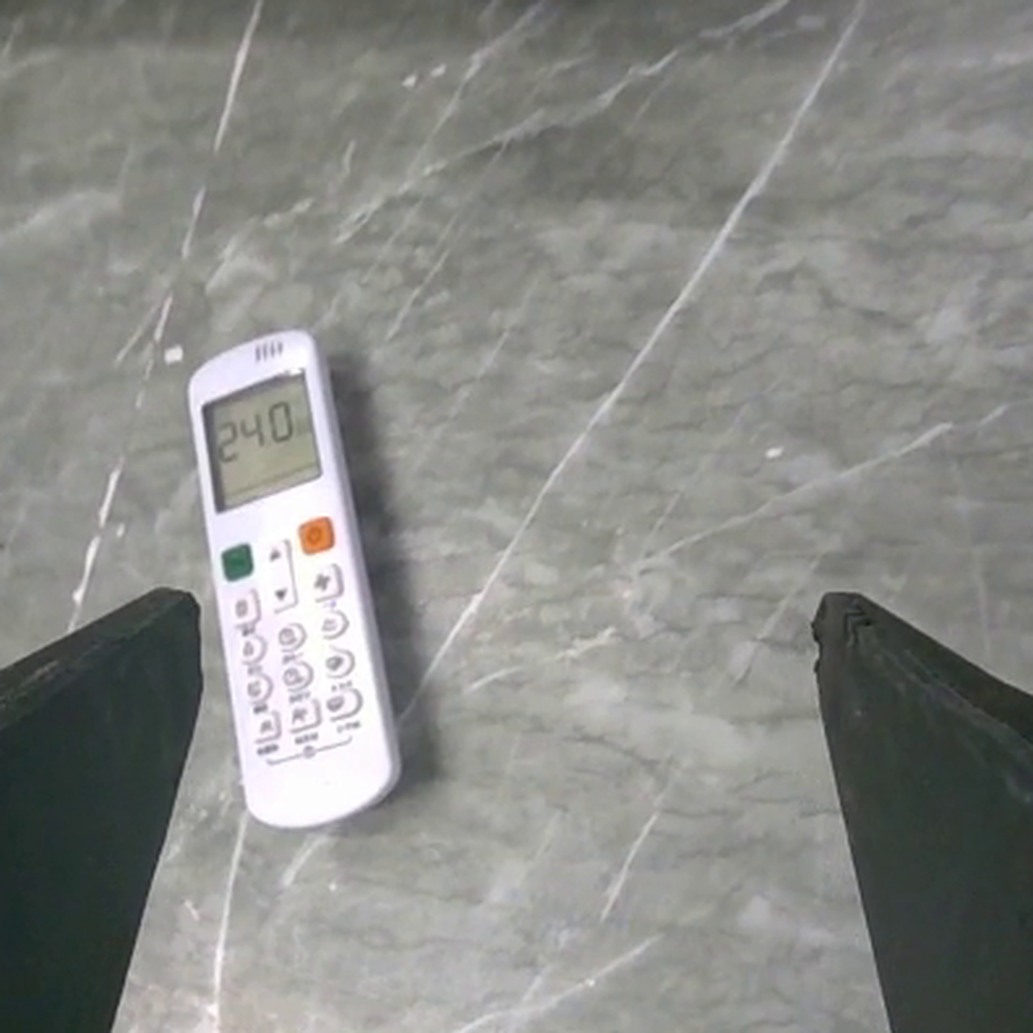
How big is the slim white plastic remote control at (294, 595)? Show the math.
Physical span ≈ 14.4 cm
Edges: (255, 339), (329, 822)
Span in pixels = √((329 − 255)² + (822 − 339)²) = 489 px
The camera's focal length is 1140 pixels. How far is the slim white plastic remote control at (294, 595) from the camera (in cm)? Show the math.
Depth = focal length × physical span ÷ span in pixels = 1140 × 14.4 ÷ 489 = 33.6 cm
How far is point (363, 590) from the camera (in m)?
0.32
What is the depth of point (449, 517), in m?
0.34
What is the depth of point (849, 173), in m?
0.33
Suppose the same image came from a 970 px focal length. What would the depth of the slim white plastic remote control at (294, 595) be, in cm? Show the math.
Depth = focal length × physical span ÷ span in pixels = 970 × 14.4 ÷ 489 = 28.6 cm
